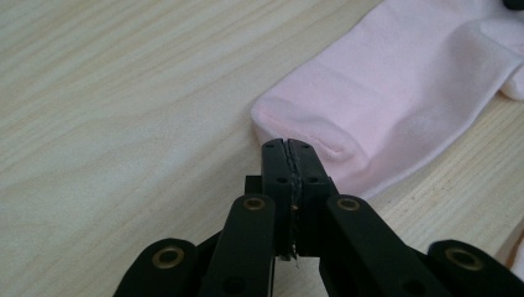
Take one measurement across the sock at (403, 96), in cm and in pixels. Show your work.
Actual size ≈ 7.7 cm
Edge pixels: (356, 25), (440, 152)
Apparent size = √((440 − 356)² + (152 − 25)²) = 152 px
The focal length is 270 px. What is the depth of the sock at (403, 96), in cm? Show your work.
Depth = focal length × actual size / apparent size = 270 × 7.7 / 152 = 13.7 cm
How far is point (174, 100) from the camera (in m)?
0.12
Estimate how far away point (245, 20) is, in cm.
13.9
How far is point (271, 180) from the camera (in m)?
0.08
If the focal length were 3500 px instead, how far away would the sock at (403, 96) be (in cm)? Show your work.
Depth = focal length × actual size / apparent size = 3500 × 7.7 / 152 = 177.3 cm
